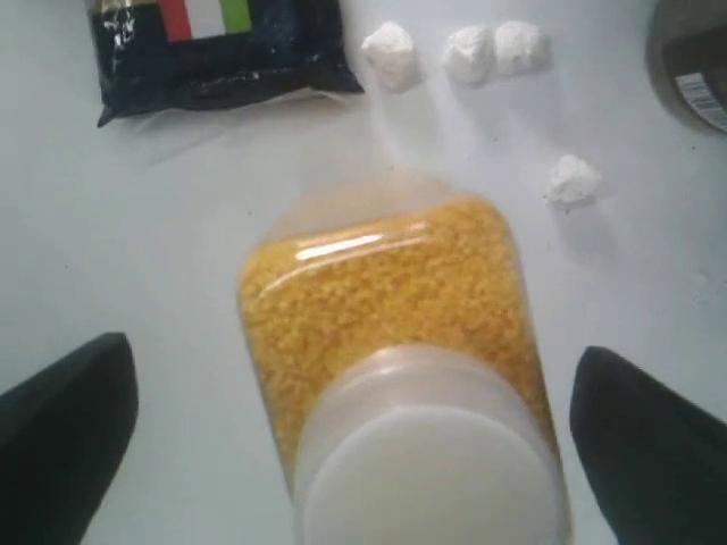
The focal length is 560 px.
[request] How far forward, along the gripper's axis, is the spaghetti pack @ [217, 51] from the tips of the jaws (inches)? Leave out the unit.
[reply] 4.6
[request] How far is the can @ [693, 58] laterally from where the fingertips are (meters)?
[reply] right by 0.115
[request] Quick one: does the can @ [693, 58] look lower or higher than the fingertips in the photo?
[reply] higher
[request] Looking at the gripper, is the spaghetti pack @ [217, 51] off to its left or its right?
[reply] left
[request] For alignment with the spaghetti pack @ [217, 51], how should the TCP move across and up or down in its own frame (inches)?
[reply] left by 2.0, up by 2.6
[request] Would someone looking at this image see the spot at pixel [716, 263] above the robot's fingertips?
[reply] yes
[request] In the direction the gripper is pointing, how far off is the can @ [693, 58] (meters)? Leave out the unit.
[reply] 0.102
